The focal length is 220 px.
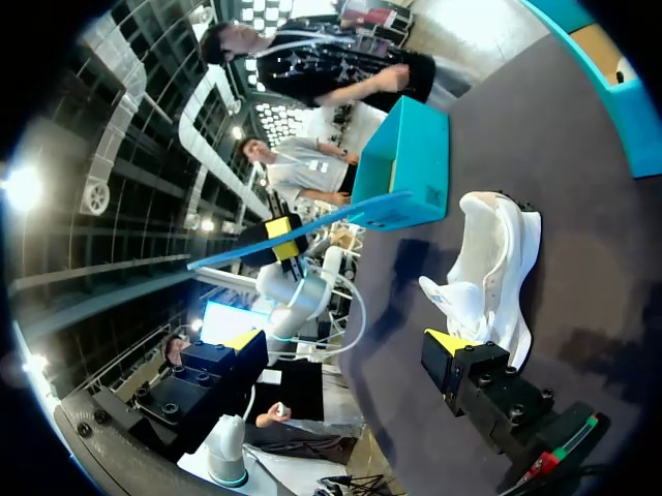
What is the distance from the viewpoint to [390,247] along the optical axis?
2.328 feet

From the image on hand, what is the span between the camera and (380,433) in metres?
0.463

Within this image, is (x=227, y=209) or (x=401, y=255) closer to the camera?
(x=401, y=255)

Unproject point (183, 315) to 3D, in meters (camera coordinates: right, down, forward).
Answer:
(-5.147, 1.959, 5.316)

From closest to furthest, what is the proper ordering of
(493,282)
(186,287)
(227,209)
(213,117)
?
(493,282)
(213,117)
(186,287)
(227,209)

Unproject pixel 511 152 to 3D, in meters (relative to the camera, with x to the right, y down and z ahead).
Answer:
(0.287, -0.176, 0.264)

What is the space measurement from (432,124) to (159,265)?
652.6cm

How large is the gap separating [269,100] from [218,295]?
7004mm

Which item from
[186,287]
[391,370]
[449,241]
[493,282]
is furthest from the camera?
[186,287]

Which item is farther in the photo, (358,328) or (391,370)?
(358,328)

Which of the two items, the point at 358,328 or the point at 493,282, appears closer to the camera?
the point at 493,282

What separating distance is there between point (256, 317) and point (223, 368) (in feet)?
6.608

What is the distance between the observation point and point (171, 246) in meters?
4.630

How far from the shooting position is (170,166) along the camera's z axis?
11.863ft

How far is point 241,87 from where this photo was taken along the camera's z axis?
4905 millimetres

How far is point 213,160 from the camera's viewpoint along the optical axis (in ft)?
16.613

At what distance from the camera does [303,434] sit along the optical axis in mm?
1897

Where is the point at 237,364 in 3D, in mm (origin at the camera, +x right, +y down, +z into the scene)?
(-45, 46, 74)

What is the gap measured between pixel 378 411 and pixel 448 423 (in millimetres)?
310

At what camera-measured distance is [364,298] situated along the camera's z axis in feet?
2.815

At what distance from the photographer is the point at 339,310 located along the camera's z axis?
3583 millimetres

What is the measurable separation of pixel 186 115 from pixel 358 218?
17.392ft

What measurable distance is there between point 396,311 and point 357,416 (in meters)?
0.777
